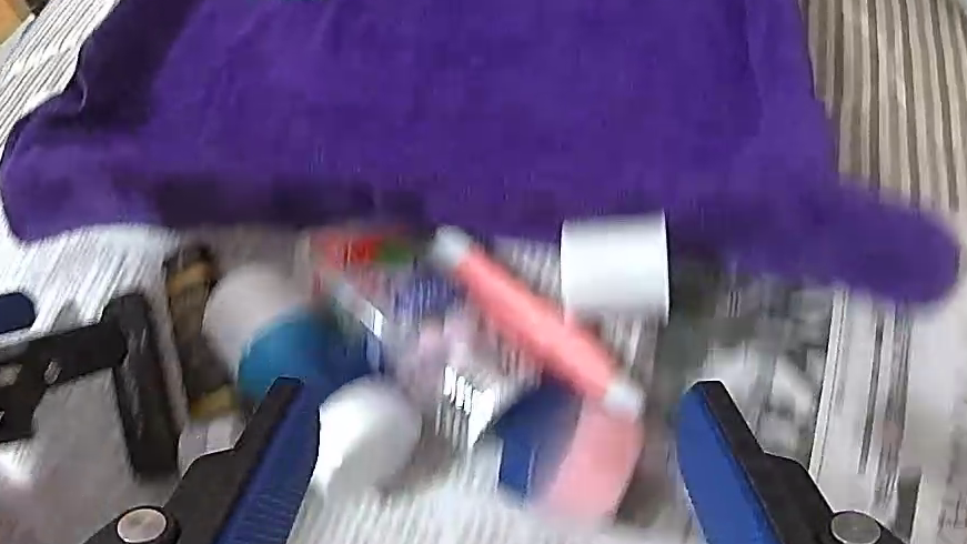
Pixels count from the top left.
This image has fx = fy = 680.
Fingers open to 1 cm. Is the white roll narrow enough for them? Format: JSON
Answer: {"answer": false}
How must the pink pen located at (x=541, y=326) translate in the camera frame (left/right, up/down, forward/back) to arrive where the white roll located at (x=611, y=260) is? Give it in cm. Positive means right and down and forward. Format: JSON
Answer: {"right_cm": 1.9, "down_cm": -2.1, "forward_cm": -1.0}
